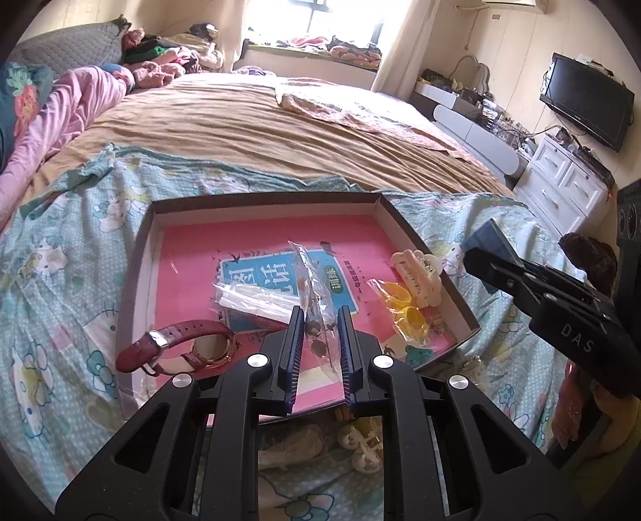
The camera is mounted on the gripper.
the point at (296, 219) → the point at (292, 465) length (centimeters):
26.6
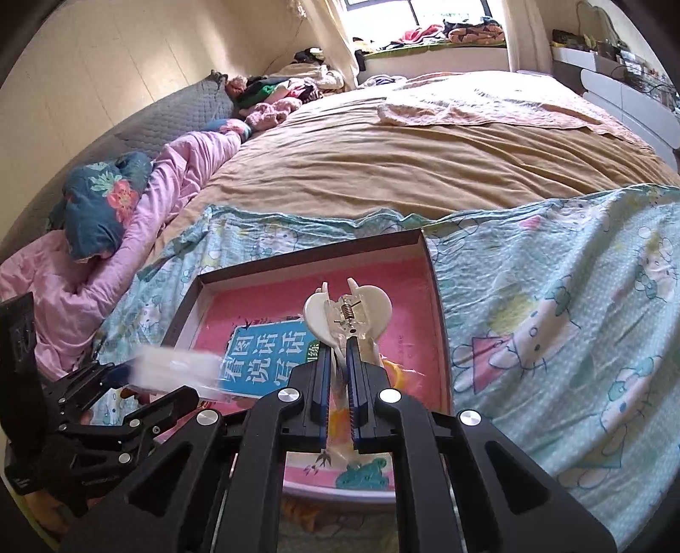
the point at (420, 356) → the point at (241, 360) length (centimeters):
17.8
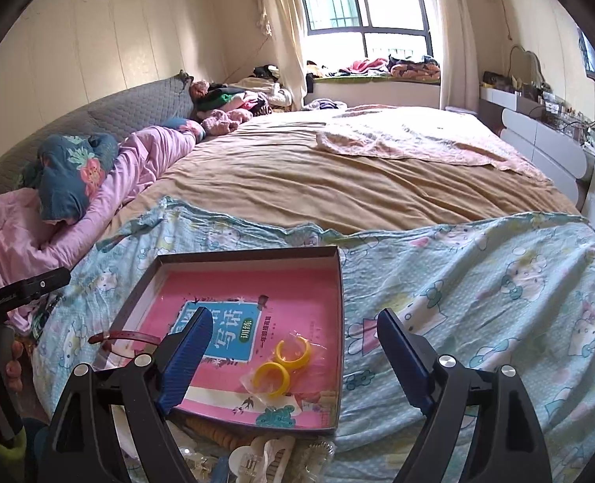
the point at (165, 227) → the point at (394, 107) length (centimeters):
150.5
